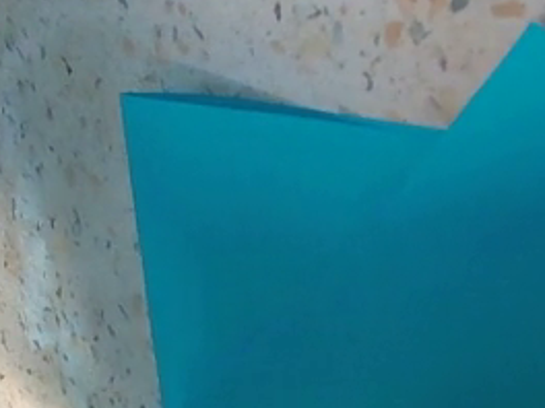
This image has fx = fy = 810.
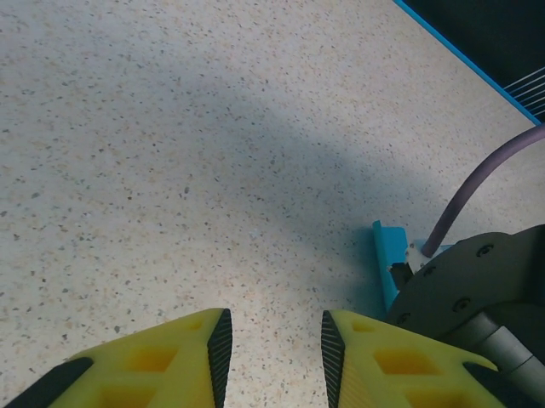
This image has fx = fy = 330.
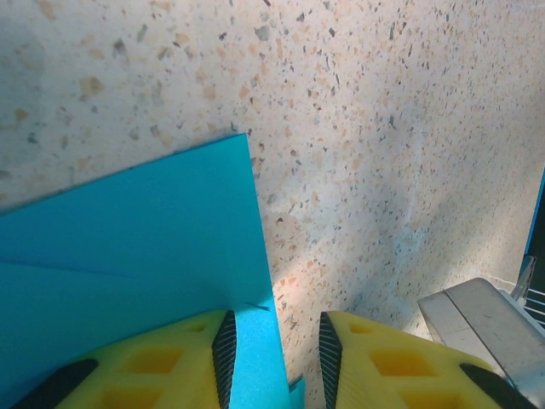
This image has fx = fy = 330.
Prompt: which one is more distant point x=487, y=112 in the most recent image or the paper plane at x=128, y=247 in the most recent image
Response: point x=487, y=112 in the most recent image

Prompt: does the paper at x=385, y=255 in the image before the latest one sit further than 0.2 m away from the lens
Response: yes

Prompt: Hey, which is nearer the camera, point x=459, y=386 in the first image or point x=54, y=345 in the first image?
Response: point x=459, y=386 in the first image

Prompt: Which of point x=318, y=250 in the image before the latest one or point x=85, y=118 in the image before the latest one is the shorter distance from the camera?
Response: point x=85, y=118 in the image before the latest one

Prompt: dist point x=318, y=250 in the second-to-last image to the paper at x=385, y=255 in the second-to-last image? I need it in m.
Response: approximately 0.066 m

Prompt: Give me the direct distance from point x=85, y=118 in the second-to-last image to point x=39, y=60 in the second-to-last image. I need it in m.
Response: approximately 0.049 m

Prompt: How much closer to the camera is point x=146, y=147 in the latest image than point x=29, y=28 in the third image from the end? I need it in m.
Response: 0.077 m

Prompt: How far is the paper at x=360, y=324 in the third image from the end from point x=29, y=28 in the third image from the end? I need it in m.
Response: approximately 0.087 m

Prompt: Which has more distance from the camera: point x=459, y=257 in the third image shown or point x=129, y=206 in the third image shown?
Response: point x=459, y=257 in the third image shown

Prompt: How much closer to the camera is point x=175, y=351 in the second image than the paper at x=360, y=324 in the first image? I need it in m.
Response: 0.021 m

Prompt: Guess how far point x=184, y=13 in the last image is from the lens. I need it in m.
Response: approximately 0.067 m

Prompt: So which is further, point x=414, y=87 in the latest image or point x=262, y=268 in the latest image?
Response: point x=414, y=87 in the latest image

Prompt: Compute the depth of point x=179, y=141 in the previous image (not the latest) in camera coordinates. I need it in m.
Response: approximately 0.260 m

